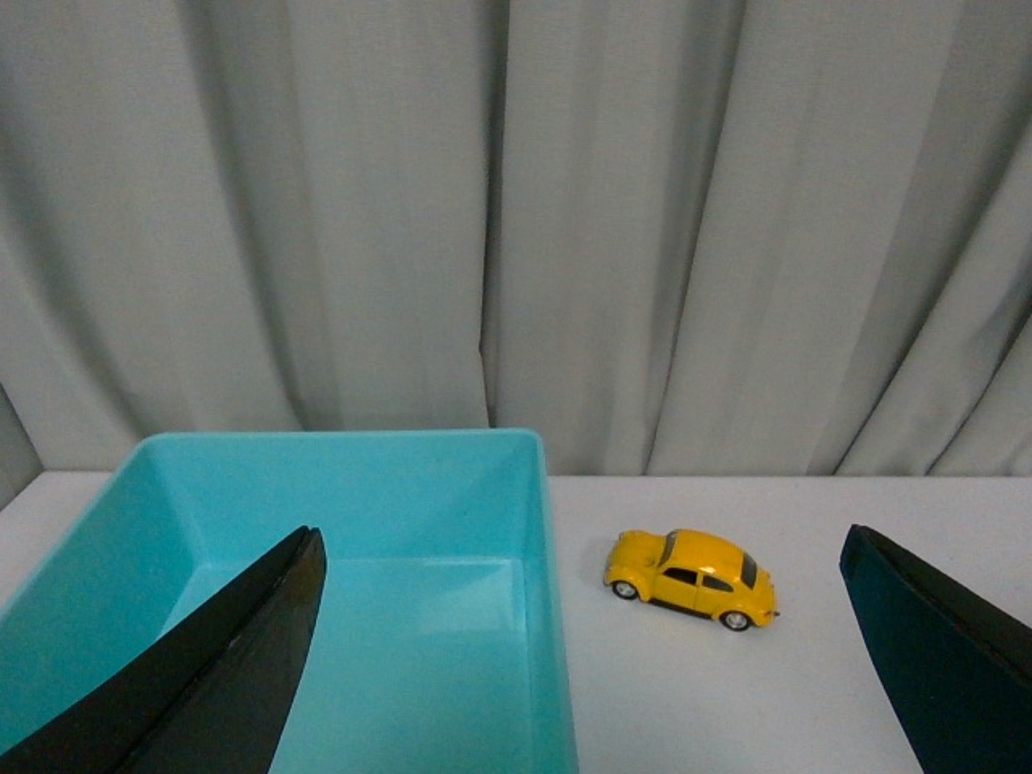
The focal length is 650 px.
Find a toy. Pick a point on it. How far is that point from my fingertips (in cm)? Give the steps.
Where the fingertips would meet: at (572, 532), depth ≈ 10.2 cm
Toy: at (689, 571), depth ≈ 39.4 cm
Ahead = object depth - fingertip depth = 39.4 - 10.2 = 29.2 cm
Right of the fingertips ≈ 9.8 cm
Down from the fingertips ≈ 8.6 cm
Distance = √(ahead² + right² + down²) = √(29.2² + 9.8² + 8.6²) = 32.0 cm
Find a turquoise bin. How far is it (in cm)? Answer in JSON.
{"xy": [436, 673], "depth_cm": 36.7}
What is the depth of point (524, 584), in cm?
42.1
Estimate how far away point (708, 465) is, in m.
0.52
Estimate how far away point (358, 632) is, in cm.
39.0
